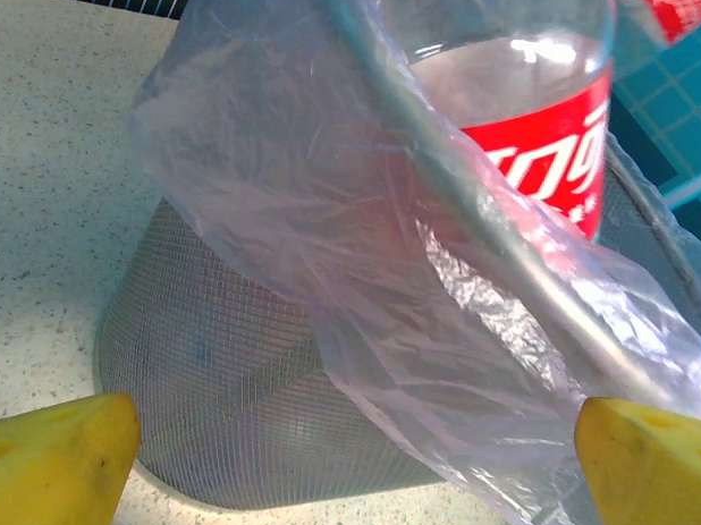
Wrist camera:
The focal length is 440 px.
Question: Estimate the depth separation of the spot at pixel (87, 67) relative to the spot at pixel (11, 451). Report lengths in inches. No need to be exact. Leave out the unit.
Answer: 13

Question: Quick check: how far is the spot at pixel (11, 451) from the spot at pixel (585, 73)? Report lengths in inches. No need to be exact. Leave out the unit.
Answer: 5

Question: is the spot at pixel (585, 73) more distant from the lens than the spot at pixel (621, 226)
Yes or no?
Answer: no

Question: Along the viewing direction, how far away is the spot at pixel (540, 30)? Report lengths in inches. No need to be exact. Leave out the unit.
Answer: 4

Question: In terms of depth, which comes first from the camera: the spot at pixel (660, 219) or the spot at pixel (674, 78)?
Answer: spot at pixel (660, 219)

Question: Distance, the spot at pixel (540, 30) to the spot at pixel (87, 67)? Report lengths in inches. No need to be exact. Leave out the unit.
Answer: 18

